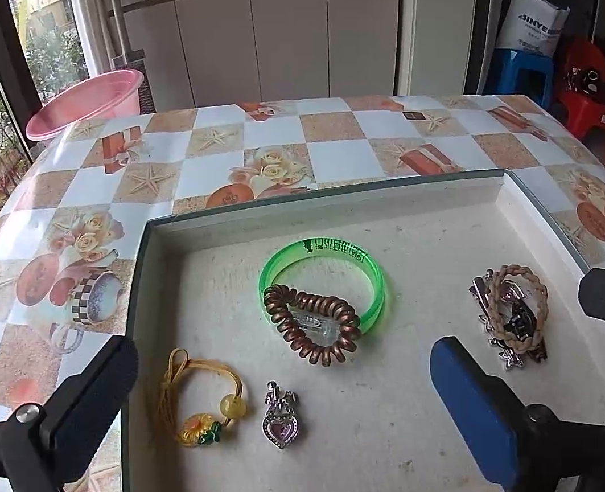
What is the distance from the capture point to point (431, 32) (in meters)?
1.10

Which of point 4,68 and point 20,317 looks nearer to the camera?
point 20,317

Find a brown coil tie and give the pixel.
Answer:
(314, 323)

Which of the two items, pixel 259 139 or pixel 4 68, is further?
pixel 4 68

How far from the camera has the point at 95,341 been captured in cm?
19.9

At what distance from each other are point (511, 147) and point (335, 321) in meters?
0.31

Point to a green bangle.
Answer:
[322, 278]

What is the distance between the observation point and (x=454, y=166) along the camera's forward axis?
1.054 ft

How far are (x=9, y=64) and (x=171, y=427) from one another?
113.8 cm

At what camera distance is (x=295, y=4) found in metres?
1.10

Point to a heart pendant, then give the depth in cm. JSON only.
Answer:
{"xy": [280, 423], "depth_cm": 16.1}

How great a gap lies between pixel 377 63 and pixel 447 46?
312 millimetres

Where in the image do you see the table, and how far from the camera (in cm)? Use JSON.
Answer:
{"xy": [325, 132], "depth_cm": 36.3}

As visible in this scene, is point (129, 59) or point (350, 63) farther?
point (350, 63)

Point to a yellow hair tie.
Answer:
(203, 403)

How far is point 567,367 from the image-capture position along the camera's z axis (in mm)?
172

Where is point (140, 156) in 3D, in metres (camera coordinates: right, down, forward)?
(-0.176, -0.097, 0.345)

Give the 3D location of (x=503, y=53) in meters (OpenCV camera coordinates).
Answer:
(0.901, -0.837, 1.194)

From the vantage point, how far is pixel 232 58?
125.0cm

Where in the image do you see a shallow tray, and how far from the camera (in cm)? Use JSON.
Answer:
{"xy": [394, 474], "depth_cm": 14.5}

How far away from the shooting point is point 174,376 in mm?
178

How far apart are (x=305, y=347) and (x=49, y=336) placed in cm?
18.0

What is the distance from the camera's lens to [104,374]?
8.3cm
